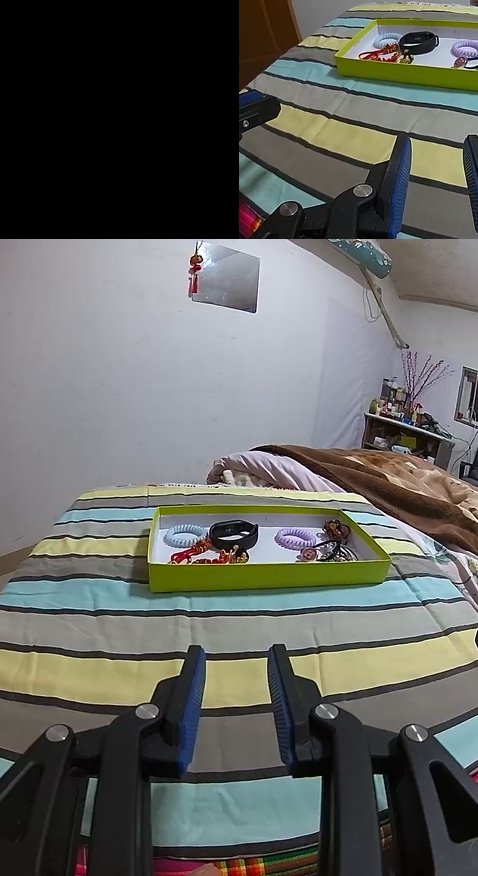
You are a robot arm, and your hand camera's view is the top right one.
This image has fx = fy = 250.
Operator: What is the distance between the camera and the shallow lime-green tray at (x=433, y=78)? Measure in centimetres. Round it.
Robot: Maybe 31 cm.
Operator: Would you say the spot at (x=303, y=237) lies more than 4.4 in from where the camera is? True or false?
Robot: false
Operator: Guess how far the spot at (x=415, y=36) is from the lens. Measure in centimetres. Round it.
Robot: The spot at (x=415, y=36) sits about 40 cm away.
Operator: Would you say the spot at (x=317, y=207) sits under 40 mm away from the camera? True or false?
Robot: false
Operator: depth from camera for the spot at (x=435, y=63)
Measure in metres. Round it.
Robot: It's roughly 0.35 m from the lens.
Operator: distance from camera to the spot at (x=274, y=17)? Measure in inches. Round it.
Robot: 44 in, roughly.
